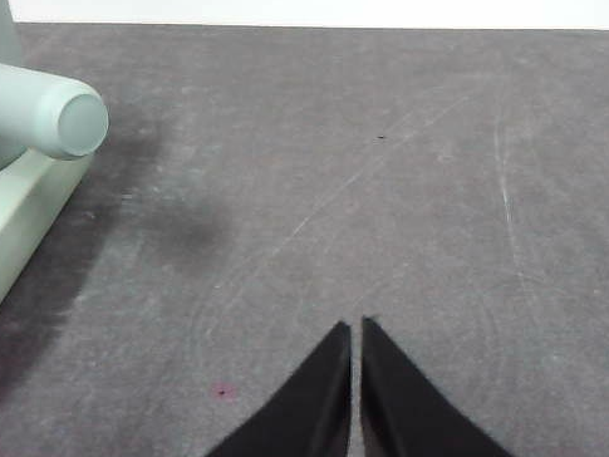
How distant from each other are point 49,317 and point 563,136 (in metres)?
0.394

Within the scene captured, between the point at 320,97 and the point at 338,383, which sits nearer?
the point at 338,383

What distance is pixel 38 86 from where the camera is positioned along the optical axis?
221 millimetres

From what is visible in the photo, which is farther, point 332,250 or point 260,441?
point 332,250

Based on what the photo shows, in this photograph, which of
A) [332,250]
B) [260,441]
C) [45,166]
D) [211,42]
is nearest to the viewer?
[260,441]

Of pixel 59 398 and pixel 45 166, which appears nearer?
pixel 59 398

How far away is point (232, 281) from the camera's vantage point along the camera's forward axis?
312 mm

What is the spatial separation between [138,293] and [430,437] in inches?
9.91

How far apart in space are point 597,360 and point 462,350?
0.064m

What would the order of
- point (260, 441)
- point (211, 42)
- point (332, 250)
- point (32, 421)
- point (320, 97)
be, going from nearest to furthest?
point (260, 441), point (32, 421), point (332, 250), point (320, 97), point (211, 42)

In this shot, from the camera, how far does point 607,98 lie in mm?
516

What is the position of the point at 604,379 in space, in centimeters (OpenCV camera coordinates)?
(13.9, 7.0, 25.6)

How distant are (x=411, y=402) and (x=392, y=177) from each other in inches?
12.74

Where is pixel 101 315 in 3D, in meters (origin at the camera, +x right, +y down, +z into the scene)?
(-0.100, 0.043, 0.294)

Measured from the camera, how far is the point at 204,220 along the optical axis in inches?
14.10

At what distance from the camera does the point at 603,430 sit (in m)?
0.235

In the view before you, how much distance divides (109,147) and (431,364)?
0.959 feet

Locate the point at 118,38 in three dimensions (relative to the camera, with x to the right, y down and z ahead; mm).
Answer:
(-203, -209, 634)

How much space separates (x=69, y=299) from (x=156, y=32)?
44.3 centimetres

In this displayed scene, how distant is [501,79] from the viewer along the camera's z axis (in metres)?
0.551

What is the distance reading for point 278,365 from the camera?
0.266 meters

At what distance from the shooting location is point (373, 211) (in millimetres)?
365

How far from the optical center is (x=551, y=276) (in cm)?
31.3
